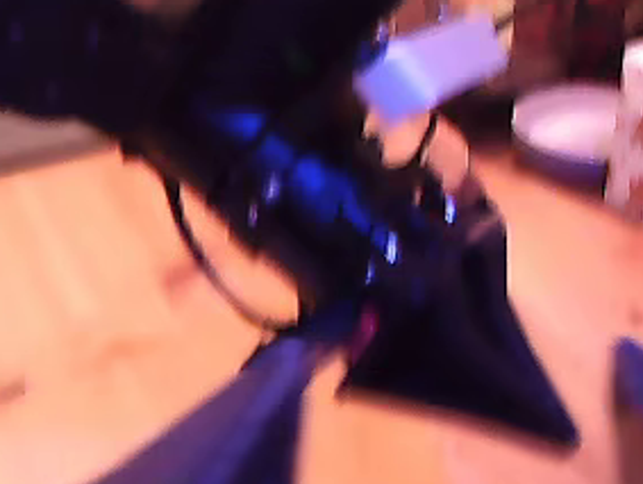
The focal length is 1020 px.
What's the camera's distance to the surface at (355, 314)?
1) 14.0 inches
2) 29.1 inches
1
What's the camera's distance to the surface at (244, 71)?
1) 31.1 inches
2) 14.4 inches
2
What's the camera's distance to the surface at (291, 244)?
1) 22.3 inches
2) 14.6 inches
2
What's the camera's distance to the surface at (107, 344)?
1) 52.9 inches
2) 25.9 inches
2
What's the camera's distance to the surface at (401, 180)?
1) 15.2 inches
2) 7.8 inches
1
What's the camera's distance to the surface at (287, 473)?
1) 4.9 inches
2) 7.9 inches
1
